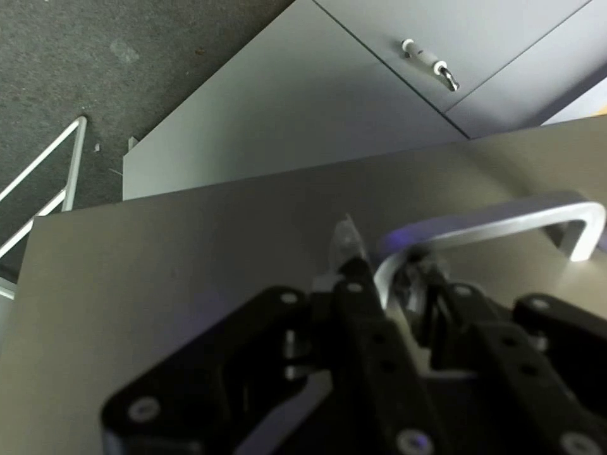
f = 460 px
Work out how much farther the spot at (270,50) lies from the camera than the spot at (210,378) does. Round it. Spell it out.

ninety-one centimetres

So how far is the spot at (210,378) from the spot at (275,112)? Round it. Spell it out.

eighty centimetres

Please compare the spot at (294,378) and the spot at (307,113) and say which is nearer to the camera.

the spot at (294,378)

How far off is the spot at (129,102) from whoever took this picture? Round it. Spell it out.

one hundred twenty-one centimetres

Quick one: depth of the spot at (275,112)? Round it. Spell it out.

eighty-five centimetres

